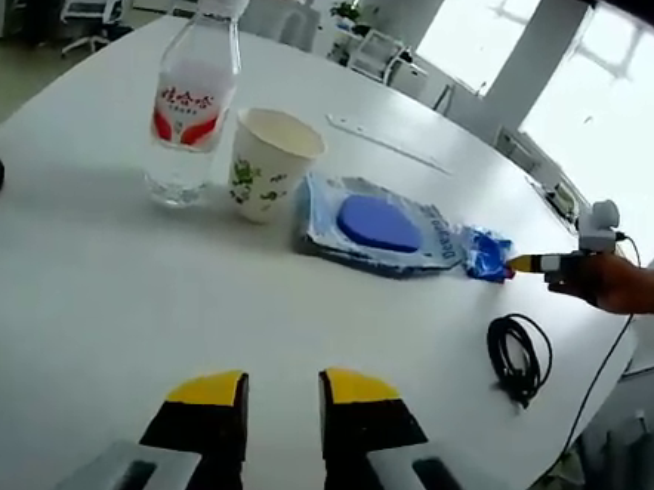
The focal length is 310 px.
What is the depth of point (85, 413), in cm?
12.1
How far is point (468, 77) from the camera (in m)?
2.883
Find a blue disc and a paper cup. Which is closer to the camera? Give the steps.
Blue disc: at (372, 222), depth ≈ 31.2 cm
Paper cup: at (277, 148), depth ≈ 21.1 cm
Comparison: 21.1 < 31.2
Closer to the camera: paper cup
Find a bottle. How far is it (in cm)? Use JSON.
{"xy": [201, 59], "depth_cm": 16.5}
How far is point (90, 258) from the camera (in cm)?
18.6
